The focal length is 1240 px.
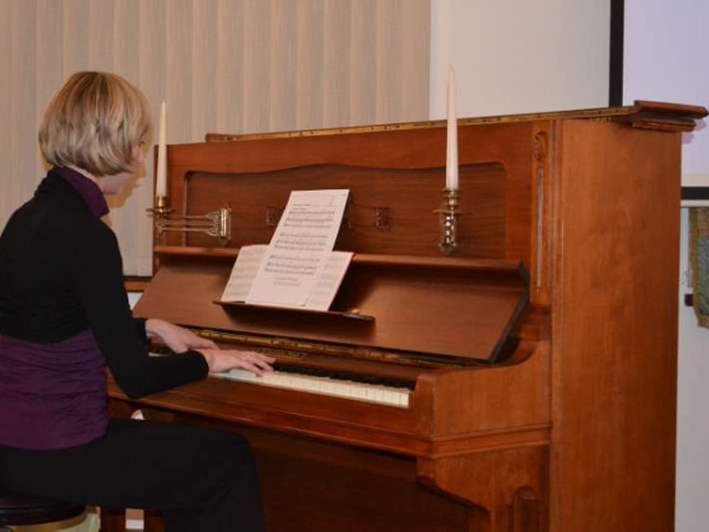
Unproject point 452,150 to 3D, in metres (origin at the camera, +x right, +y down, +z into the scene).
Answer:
(0.21, -0.24, 2.61)

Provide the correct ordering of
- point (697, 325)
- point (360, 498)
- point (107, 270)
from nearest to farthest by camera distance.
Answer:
point (107, 270) < point (360, 498) < point (697, 325)

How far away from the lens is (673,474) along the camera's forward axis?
2824mm

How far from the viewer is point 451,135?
2.62 metres

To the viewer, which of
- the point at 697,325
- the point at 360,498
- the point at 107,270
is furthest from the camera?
the point at 697,325

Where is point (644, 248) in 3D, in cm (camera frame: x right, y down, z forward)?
(64, -4, 274)

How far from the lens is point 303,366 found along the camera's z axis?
2773mm

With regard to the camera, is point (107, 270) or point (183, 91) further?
point (183, 91)

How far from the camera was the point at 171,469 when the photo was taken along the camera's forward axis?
251cm

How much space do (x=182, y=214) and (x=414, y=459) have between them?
1279mm

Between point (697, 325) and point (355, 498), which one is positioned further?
point (697, 325)

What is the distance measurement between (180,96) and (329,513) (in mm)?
1693

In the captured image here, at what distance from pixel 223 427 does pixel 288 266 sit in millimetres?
579

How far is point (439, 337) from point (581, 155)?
0.49 meters

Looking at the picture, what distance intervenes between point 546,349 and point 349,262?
567mm

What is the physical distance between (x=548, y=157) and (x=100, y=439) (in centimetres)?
108

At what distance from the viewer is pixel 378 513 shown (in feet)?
10.2

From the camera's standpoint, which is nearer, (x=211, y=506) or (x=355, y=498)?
(x=211, y=506)

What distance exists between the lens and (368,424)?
2475mm

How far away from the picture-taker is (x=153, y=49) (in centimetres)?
424

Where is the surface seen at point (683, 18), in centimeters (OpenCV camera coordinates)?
(102, -77, 383)

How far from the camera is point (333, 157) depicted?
3027 millimetres

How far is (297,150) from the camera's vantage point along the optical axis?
10.2ft
